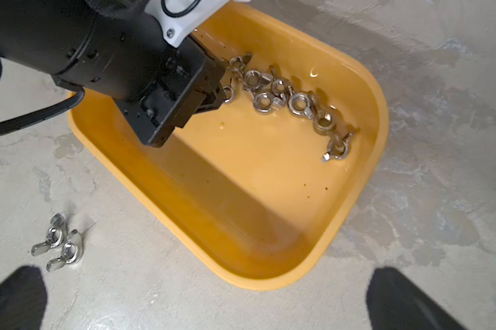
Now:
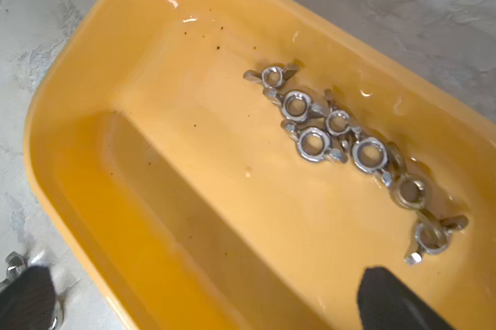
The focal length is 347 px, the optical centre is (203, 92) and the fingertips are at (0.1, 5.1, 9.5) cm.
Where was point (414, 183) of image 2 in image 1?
[326, 116]
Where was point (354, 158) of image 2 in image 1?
[290, 107]
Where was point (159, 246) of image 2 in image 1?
[166, 181]
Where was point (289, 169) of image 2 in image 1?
[249, 120]
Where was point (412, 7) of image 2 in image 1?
[322, 16]
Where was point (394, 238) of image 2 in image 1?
[315, 153]
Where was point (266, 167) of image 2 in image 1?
[234, 120]
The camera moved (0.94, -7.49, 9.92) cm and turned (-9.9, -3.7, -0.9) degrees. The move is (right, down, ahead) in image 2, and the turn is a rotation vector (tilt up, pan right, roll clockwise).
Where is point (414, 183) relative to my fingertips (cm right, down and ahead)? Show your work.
In image 1: (326, 116)
Lens distortion: small
With the camera's turn undone = (326, 116) rotated by (9.9, 3.7, 0.9) degrees = (352, 58)
Parallax in y = 58 − 183 = -125 px
Pixels from centre = 58 − 92 = -34 px
Depth = (focal length × move down − pixels from centre × move ahead) / parallax = (347 × (-7.49) − (-34) × 9.92) / (-125) = (-2599.03 − (-337.28)) / (-125) = -2261.75 / (-125) = 18.1 cm
Right of the camera ≈ 11.0 cm
Down from the camera ≈ 4.4 cm
Offset = (right, down, depth) − fingertips = (11.0, 4.4, 18.1) − (0.1, 5.1, 9.5) = (10.9, -0.7, 8.6) cm
Between the fingers? no
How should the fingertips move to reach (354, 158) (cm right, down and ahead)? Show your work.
In image 1: (290, 107)
Lens distortion: small
With the camera's turn undone = (290, 107) rotated by (9.9, 3.7, 0.9) degrees = (315, 48)
Parallax in y = 48 − 158 = -110 px
Pixels from centre = 48 − 92 = -44 px
Depth = (focal length × move down − pixels from centre × move ahead) / parallax = (347 × (-7.49) − (-44) × 9.92) / (-110) = (-2599.03 − (-436.48)) / (-110) = -2162.55 / (-110) = 19.7 cm
Right of the camera ≈ 8.5 cm
Down from the camera ≈ 3.5 cm
Offset = (right, down, depth) − fingertips = (8.5, 3.5, 19.7) − (0.1, 5.1, 9.5) = (8.4, -1.6, 10.2) cm
Between the fingers? no
